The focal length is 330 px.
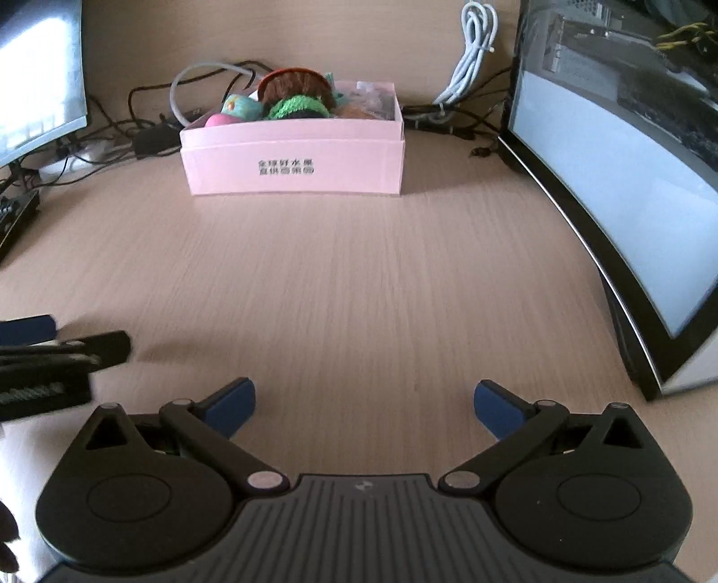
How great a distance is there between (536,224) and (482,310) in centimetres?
13.0

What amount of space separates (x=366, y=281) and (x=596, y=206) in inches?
7.25

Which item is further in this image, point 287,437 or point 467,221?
point 467,221

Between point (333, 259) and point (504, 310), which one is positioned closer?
point (504, 310)

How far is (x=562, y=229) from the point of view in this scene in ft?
0.861

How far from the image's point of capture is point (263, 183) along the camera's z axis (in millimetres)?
271

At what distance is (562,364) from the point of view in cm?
16.8

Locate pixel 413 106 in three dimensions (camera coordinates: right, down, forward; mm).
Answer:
(64, -271, 390)

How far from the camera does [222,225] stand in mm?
247

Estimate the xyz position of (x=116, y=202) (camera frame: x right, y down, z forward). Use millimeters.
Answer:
(-277, -117, 284)

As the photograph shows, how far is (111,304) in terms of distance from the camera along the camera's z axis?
0.188 meters

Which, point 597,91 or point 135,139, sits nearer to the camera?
point 597,91

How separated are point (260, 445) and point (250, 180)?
22.6 cm

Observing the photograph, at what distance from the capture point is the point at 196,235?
23.9 cm

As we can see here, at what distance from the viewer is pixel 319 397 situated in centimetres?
15.4

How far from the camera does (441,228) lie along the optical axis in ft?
0.816

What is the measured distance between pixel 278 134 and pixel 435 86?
27.2cm

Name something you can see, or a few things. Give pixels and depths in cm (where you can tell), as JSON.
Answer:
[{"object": "coiled white cable", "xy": [471, 50]}, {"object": "power brick", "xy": [153, 135], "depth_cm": 35.4}, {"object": "large curved monitor", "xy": [628, 171], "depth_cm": 15.7}, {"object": "teal toy", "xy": [240, 108], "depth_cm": 24.3}, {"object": "pink cardboard box", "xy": [294, 168], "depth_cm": 26.1}]
